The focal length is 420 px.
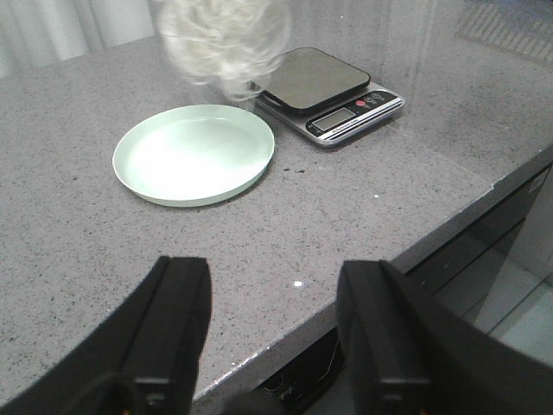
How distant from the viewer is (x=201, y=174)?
47.3 centimetres

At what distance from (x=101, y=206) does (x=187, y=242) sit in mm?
113

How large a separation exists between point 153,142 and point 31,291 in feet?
0.718

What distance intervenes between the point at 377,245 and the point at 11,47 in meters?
0.683

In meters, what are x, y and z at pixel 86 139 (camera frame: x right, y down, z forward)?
(-0.243, -0.062, 0.544)

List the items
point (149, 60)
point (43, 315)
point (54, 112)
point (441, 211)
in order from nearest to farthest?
point (43, 315)
point (441, 211)
point (54, 112)
point (149, 60)

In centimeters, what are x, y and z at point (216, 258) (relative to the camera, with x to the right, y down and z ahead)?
(-5.6, 6.4, 38.8)

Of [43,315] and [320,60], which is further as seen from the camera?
[320,60]

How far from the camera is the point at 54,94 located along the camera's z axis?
0.638m

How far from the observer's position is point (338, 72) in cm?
58.0

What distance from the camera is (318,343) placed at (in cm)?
41.2

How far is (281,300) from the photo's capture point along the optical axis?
1.156ft

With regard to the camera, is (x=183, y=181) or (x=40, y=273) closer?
(x=40, y=273)

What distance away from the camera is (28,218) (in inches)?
17.29

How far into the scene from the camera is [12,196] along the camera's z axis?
1.529ft

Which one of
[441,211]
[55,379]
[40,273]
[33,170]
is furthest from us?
[33,170]

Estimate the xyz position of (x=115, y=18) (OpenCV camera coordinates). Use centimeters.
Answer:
(-28.9, -30.3, 76.2)

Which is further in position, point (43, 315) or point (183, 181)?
point (183, 181)

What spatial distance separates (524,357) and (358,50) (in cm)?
70.0

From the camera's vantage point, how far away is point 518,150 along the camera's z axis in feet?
1.616

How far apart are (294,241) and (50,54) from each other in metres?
0.594

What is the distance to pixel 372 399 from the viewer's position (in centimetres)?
8.2

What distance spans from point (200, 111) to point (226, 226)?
0.648ft
